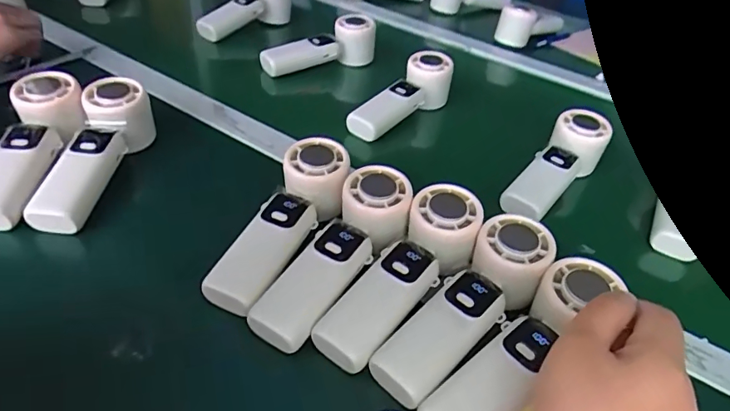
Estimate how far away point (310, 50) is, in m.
0.66
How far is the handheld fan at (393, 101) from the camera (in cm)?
59.7
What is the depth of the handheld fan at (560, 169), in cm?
51.2
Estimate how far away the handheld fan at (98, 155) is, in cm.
43.6
